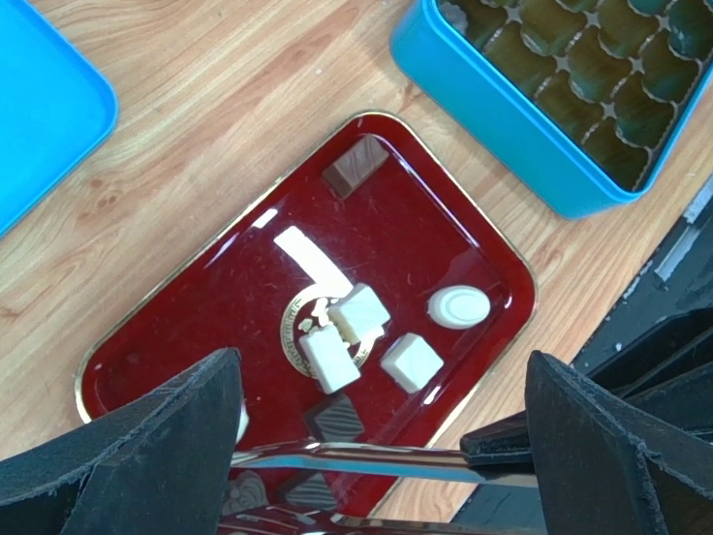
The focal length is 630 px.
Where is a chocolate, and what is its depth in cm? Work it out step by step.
Location: (356, 315)
Edge pixels: (340, 334), (381, 301)
Span in pixels = sqrt((381 - 340)^2 + (334 - 301)^2) = 53 px
Actual span ≈ 3.0 cm
Depth = focal length * actual span / span in pixels = 630 * 3.0 / 53 = 35.7 cm
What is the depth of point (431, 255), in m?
0.393
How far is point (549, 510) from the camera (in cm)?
12.6
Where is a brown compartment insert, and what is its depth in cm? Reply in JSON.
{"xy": [585, 64], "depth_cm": 40.3}
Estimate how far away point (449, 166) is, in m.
0.408
